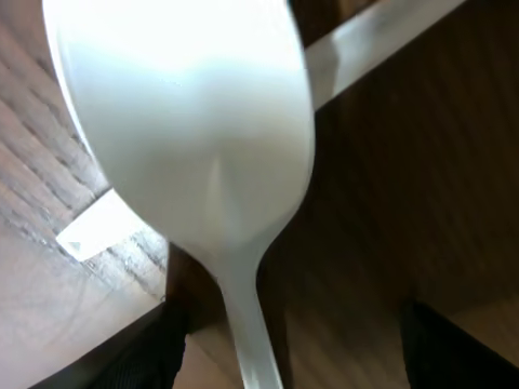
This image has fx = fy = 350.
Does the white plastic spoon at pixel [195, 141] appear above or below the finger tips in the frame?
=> The white plastic spoon at pixel [195, 141] appears above the finger tips in the frame.
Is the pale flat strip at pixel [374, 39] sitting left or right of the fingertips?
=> Going by the photo, right.
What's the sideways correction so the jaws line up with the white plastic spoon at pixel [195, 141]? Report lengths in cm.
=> About 1.5 cm left.
